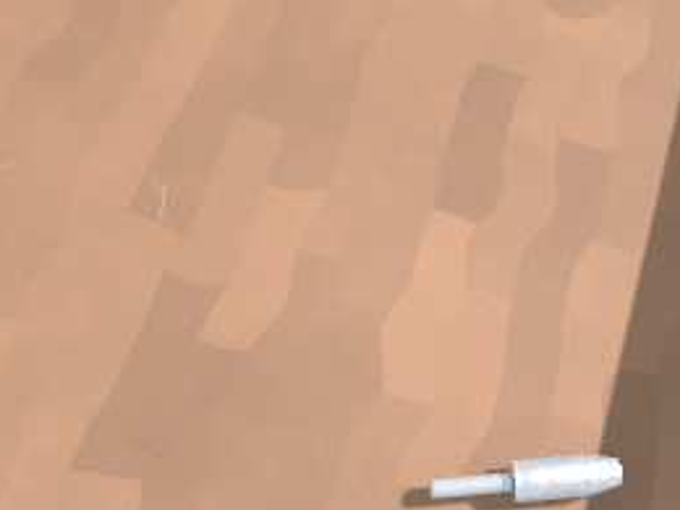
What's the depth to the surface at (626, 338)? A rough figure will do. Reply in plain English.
The camera is 20 centimeters from the surface at (626, 338).
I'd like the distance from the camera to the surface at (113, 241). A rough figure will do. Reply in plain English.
Somewhere near 22 centimeters.
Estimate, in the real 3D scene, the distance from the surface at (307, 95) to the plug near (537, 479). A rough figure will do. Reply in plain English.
~11 centimeters
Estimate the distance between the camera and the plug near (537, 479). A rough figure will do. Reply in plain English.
Close to 18 centimeters.
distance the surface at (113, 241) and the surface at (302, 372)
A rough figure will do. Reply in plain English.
My estimate is 6 centimeters.
